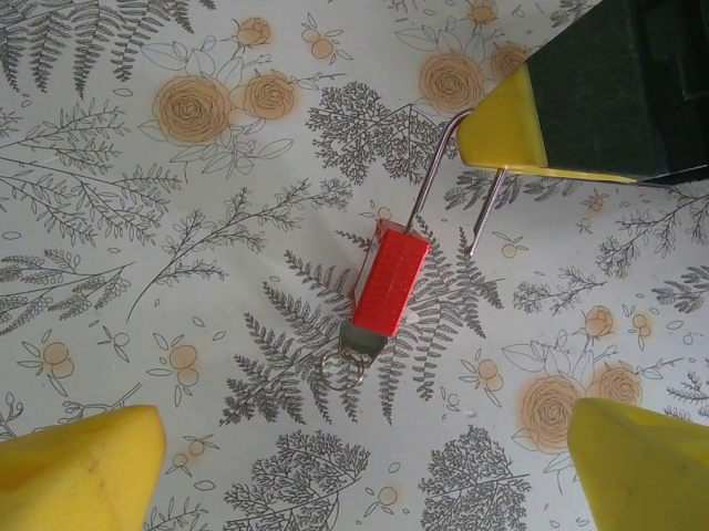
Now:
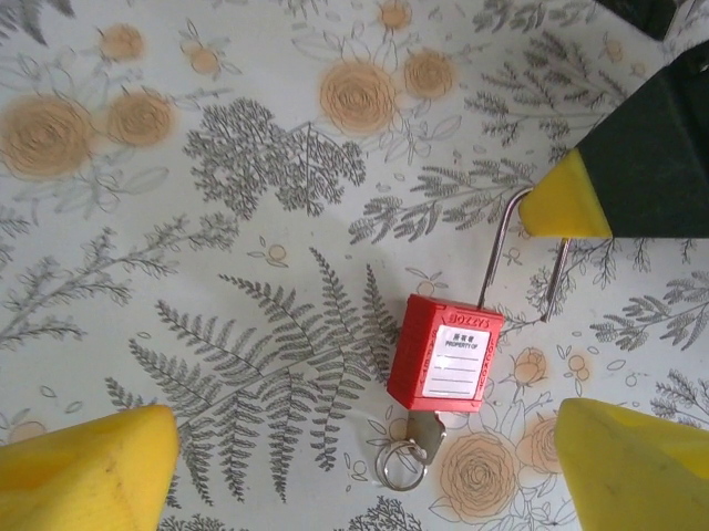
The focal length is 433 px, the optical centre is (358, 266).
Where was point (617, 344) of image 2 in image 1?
[676, 307]
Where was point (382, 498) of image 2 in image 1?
[472, 426]
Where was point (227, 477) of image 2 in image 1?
[344, 401]
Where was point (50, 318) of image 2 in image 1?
[199, 260]
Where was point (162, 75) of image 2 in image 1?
[287, 60]
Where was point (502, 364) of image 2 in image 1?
[574, 318]
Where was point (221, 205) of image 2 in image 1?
[337, 171]
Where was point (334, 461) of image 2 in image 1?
[431, 393]
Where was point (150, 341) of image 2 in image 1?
[279, 284]
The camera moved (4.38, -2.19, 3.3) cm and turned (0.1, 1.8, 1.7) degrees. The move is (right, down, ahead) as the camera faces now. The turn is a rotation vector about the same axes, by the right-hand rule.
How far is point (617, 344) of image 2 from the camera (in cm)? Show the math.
Same point in image 1: (676, 307)
Lens distortion: small
Without the rotation = (676, 307) rotated by (-0.1, -1.8, -1.7) degrees = (657, 298)
Shift in y = 298 − 344 = -46 px
Pixels from centre = 298 − 266 = 32 px
Depth = (focal length × move down − pixels from centre × move ahead) ÷ shift = (433 × (-2.19) − 32 × 3.3) ÷ (-46) = (-948.27 − 105.6) ÷ (-46) = -1053.87 ÷ (-46) = 22.9 cm
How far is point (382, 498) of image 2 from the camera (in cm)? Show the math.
Same point in image 1: (472, 426)
Lens distortion: small
Without the rotation = (472, 426) rotated by (-0.1, -1.8, -1.7) degrees = (462, 422)
Shift in x = 462 − 382 = 80 px
Pixels from centre = 462 − 358 = 104 px
Depth = (focal length × move right − pixels from centre × move ahead) ÷ shift = (433 × 4.38 − 104 × 3.3) ÷ 80 = (1896.54 − 343.2) ÷ 80 = 1553.34 ÷ 80 = 19.4 cm
